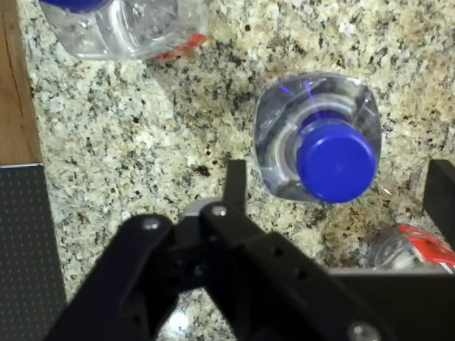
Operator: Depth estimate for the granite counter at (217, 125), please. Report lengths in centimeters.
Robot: 33.5cm.
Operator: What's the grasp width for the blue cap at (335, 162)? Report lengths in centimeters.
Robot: Close to 2.8cm.
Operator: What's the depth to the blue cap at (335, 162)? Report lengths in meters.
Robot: It's roughly 0.153m from the lens.
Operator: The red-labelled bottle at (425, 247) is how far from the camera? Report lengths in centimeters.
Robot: The depth is 30.0cm.
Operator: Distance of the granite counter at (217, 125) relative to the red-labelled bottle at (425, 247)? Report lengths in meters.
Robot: Just about 0.183m.
